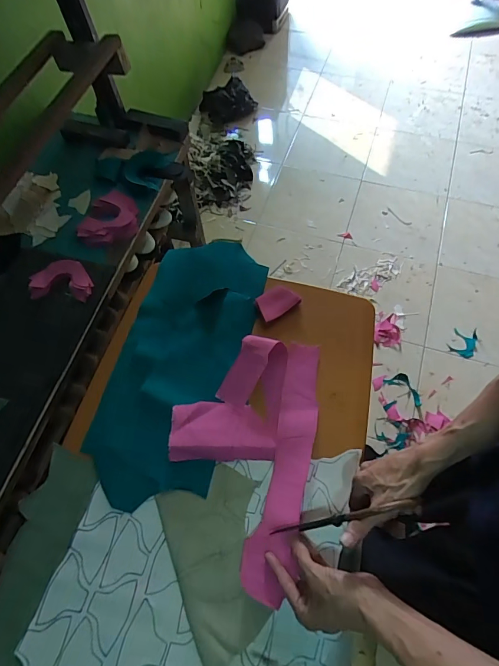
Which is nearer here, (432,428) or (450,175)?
(432,428)

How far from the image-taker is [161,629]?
20.34 inches

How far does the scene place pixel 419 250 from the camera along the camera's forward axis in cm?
161.9

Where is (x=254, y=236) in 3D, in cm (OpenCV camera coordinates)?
(2.3, -43.5, 172.9)

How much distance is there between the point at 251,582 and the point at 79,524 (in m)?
0.279

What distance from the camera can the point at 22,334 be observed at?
83.0cm

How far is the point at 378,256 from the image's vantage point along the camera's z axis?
1.621 m

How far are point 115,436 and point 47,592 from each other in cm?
23.0

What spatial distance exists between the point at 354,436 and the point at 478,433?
8.63 inches

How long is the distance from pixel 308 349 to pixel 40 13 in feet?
3.619

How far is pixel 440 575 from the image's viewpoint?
560 millimetres

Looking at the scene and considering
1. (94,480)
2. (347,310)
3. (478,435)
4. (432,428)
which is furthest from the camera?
(432,428)

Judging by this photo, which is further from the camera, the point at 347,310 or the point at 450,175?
the point at 450,175

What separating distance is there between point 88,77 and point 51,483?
3.501 ft

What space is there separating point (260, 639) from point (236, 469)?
0.702 feet

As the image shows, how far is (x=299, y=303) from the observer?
2.353ft

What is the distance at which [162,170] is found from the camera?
1072 mm

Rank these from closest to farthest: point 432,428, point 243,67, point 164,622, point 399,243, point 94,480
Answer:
point 164,622, point 94,480, point 432,428, point 399,243, point 243,67

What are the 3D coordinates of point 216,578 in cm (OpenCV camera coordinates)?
(-4.7, 34.4, 53.6)

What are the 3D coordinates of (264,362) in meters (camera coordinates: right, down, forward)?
(0.025, 0.050, 0.636)

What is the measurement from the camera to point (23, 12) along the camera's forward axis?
0.977 metres

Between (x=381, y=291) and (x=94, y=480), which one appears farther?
(x=381, y=291)

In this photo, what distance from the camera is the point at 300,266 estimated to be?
63.60 inches
